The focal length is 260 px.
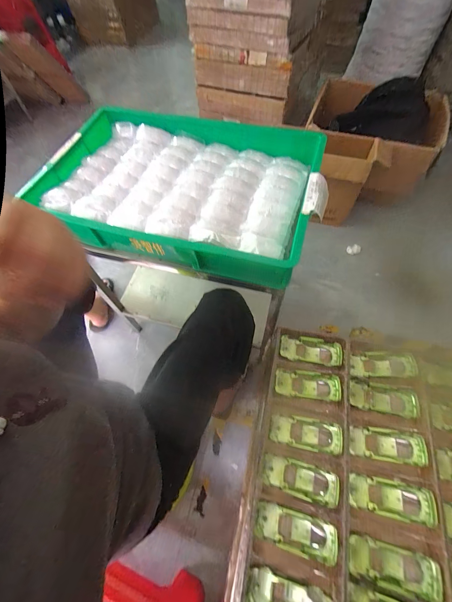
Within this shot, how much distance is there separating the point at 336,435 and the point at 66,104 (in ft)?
7.96

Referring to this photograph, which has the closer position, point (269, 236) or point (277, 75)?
point (269, 236)

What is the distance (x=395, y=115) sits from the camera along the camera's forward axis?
107.9cm

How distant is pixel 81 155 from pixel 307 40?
103.3cm

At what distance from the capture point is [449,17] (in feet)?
3.47

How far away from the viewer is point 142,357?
0.95 metres

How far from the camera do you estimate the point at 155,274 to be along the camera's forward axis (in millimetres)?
894

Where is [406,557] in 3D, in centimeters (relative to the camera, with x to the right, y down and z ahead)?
(29.5, 42.0, 43.4)

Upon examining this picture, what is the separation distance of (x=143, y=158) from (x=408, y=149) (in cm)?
95.4

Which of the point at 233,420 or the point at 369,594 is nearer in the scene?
the point at 369,594

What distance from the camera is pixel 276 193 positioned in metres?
0.53

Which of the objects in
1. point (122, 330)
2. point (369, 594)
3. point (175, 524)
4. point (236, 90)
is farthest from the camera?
point (236, 90)

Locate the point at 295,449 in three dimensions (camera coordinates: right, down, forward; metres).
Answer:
(0.133, 0.284, 0.506)

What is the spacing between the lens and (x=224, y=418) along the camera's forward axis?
0.81 meters

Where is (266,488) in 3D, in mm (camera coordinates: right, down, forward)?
(75, 346, 487)

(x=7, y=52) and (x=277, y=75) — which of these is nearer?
(x=277, y=75)

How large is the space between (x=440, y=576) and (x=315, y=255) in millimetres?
931

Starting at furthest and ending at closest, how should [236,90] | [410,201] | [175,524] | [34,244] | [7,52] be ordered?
[7,52] > [236,90] > [410,201] > [175,524] > [34,244]

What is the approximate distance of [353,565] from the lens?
1.391 feet

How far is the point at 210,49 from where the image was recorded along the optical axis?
3.944 feet

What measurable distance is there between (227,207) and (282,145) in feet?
0.72

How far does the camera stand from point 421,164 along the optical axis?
3.289ft

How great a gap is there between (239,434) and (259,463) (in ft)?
0.95
